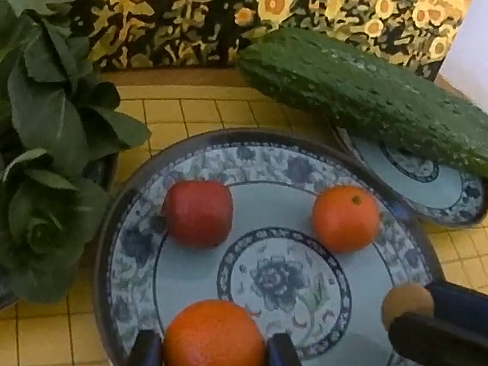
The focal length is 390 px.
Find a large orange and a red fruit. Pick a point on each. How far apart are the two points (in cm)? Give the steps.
Large orange: at (213, 349), depth ≈ 11.0 cm
Red fruit: at (195, 207), depth ≈ 16.0 cm
Gap across the image ≈ 4.5 cm
Depth gap = 16.0 - 11.0 = 5.0 cm
Total distance = √(gap across the image² + depth gap²) = √(4.5² + 5.0²) = 6.7 cm
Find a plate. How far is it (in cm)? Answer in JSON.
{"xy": [306, 291], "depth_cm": 18.2}
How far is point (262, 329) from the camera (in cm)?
16.8
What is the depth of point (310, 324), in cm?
17.4
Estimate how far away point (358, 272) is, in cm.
19.3
